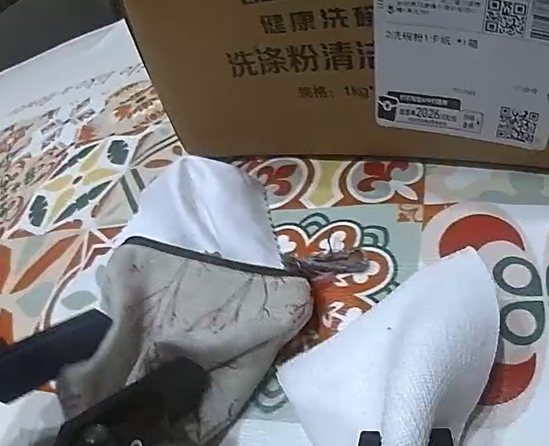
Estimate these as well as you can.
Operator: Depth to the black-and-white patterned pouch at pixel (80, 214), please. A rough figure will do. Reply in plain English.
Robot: This image doesn't seem to have a black-and-white patterned pouch in it.
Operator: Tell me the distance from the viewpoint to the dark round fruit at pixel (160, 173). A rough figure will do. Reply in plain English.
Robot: This photo doesn't show any dark round fruit.
